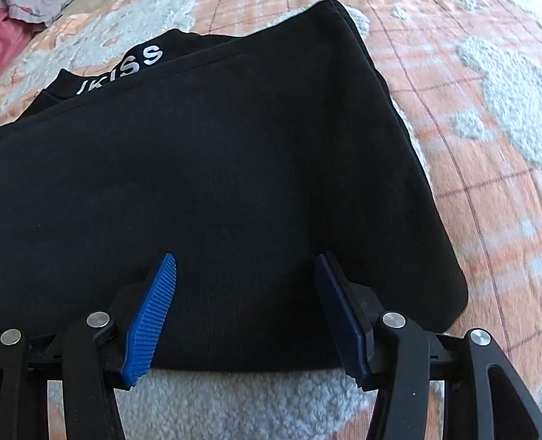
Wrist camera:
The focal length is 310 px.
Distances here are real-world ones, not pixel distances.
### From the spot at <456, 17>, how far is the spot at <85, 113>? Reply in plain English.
About 0.330 m, straight-line.

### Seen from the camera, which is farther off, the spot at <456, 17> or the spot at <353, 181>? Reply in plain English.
It would be the spot at <456, 17>.

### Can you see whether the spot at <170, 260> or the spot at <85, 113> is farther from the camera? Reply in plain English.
The spot at <85, 113> is farther.

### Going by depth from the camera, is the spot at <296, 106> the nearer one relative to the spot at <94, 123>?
yes

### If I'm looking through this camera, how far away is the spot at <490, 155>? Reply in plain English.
Looks like 0.134 m.

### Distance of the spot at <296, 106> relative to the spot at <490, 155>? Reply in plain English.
Around 0.110 m, point to point.

